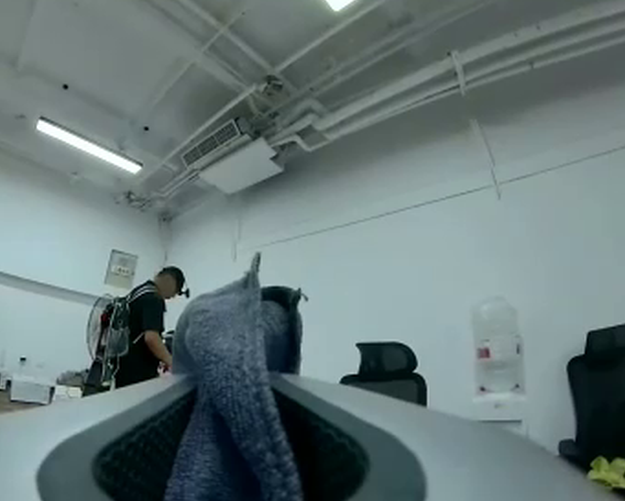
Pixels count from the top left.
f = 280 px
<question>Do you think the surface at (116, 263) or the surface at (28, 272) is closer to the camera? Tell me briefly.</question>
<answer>The surface at (28, 272) is closer to the camera.</answer>
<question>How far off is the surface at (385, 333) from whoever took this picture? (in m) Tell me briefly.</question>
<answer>It's about 2.1 metres away.</answer>
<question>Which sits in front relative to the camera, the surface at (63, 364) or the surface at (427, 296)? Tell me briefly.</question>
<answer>The surface at (427, 296) is in front.</answer>
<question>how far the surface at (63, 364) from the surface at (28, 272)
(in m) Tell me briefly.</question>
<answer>Around 1.4 metres.</answer>
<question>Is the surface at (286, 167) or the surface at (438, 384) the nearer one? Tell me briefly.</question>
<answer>The surface at (438, 384).</answer>
